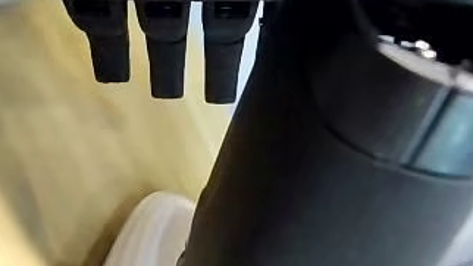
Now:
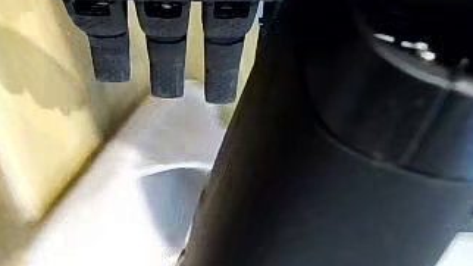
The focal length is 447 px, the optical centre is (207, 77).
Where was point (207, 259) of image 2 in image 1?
on the gripper
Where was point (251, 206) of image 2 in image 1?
on the gripper
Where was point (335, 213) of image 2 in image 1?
on the gripper
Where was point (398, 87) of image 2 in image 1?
on the gripper
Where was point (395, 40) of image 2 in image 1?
on the gripper
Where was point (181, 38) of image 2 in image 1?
on the gripper
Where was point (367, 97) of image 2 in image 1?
on the gripper
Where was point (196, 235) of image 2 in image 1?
on the gripper
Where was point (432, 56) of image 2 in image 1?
on the gripper
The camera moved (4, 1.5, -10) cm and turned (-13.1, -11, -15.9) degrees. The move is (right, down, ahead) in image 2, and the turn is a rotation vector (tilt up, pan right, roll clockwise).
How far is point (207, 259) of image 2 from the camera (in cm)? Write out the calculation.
Same point in image 1: it moves with the camera, so can't triangulate
Estimated depth ≈ 7.4 cm
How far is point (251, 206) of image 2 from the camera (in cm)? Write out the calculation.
Same point in image 1: it moves with the camera, so can't triangulate
Estimated depth ≈ 6.6 cm
